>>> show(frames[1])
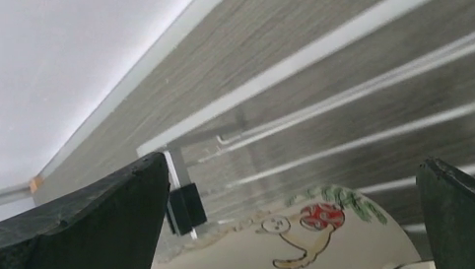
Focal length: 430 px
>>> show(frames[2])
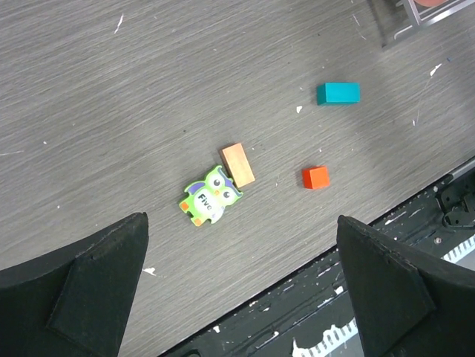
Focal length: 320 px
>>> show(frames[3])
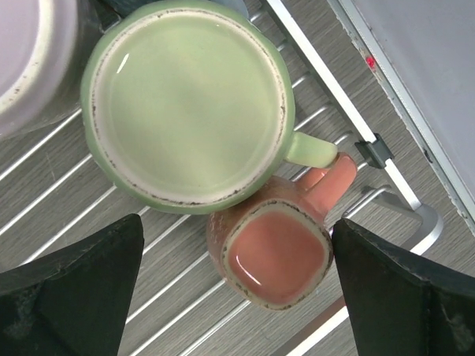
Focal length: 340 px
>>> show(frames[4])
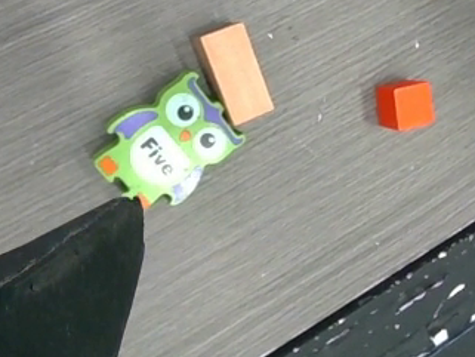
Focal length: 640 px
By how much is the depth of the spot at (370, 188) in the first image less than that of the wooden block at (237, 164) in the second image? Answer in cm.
12.4
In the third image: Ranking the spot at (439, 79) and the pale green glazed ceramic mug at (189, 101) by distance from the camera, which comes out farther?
spot at (439, 79)
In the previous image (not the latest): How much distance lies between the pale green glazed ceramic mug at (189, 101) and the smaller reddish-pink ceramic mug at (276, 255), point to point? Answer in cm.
6.9
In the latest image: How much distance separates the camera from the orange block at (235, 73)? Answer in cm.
33.6
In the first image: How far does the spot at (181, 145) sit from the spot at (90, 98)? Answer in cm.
19.4
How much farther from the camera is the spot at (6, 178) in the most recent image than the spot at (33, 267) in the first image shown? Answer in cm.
26.4
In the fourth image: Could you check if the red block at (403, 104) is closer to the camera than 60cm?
yes
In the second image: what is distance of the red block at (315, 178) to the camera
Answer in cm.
40.9
